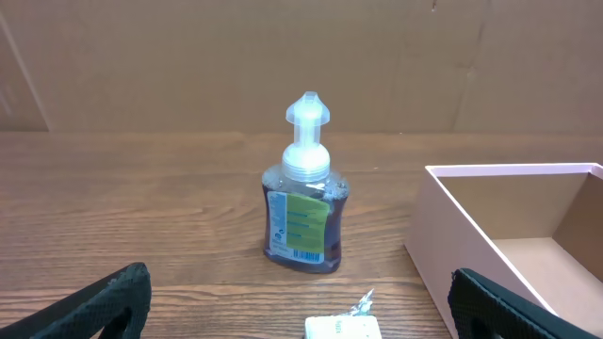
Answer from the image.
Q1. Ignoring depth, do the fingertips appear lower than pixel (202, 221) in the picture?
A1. Yes.

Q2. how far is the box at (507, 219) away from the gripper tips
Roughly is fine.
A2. Approx. 34 cm.

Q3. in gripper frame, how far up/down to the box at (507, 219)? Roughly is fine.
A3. 13 cm down.

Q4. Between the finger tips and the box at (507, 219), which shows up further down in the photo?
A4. The finger tips.

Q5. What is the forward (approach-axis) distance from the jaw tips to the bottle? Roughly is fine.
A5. Approx. 16 cm.

